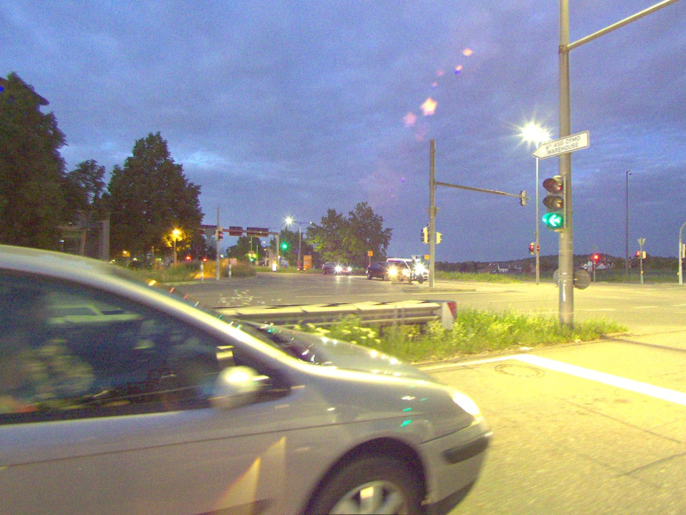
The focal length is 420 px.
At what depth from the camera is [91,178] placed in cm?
3134

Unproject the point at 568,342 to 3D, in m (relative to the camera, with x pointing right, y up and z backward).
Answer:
(4.44, -1.60, -8.05)

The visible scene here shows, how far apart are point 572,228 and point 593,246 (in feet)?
145

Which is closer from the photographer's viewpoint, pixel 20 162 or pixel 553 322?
pixel 553 322

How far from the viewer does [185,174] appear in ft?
136

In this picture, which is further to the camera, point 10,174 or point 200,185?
point 200,185

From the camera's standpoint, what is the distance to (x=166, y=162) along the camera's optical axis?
4254 centimetres

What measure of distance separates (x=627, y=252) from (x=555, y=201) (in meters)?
48.1

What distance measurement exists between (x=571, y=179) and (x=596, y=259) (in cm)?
4386

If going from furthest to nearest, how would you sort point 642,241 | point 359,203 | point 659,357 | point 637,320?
point 359,203 → point 642,241 → point 637,320 → point 659,357

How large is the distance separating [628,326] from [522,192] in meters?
19.1

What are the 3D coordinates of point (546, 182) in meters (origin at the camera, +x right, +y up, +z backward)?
(4.55, 1.60, -9.18)

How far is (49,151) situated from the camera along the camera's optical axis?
2846 centimetres

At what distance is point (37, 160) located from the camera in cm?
2773

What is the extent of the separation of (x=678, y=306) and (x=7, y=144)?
1377 inches

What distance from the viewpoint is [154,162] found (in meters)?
41.0

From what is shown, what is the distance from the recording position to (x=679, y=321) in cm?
1138

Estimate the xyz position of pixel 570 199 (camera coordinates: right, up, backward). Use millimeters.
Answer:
(5131, 1246, -9255)

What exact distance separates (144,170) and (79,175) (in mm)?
11499

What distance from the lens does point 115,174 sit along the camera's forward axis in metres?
40.8

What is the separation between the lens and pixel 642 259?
121ft

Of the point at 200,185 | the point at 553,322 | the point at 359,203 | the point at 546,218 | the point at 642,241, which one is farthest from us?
the point at 359,203

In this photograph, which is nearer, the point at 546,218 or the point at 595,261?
the point at 546,218
